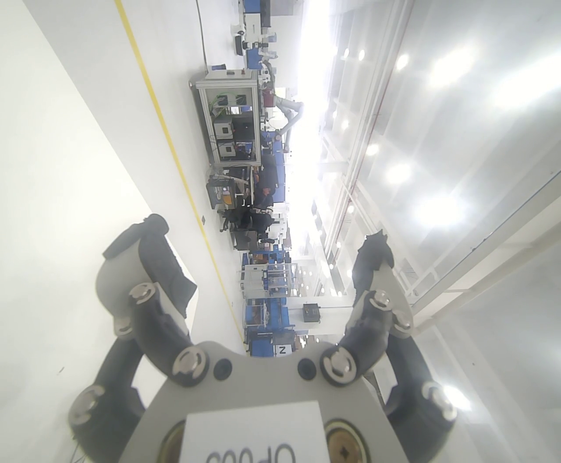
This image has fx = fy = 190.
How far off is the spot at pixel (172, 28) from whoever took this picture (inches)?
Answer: around 84.3 in
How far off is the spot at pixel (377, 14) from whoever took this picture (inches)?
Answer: around 162.6 in
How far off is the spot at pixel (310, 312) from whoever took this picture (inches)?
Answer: around 254.0 in
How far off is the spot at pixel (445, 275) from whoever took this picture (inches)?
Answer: around 154.7 in
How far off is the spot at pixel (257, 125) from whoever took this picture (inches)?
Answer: around 124.3 in
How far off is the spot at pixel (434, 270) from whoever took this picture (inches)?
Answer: around 166.9 in
